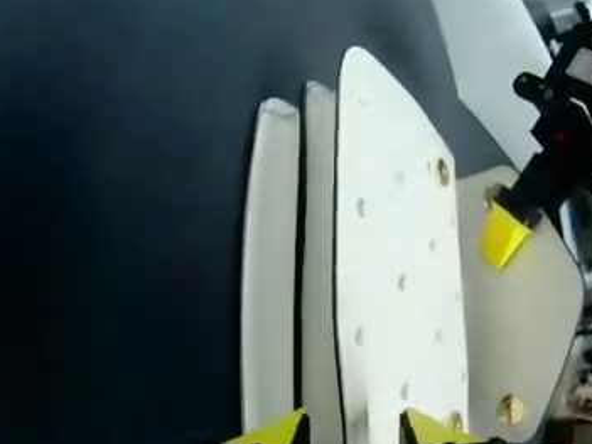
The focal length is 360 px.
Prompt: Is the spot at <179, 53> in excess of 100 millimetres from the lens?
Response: Yes

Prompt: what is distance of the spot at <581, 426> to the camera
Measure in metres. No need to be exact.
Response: Looks like 2.21 metres.

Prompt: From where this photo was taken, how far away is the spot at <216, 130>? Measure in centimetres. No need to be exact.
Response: The camera is 16 centimetres from the spot at <216, 130>.

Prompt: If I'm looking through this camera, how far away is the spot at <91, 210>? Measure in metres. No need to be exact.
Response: Maybe 0.12 metres.

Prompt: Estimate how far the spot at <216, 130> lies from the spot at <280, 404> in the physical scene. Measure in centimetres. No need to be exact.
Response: roughly 13 centimetres

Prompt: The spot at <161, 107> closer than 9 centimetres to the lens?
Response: No

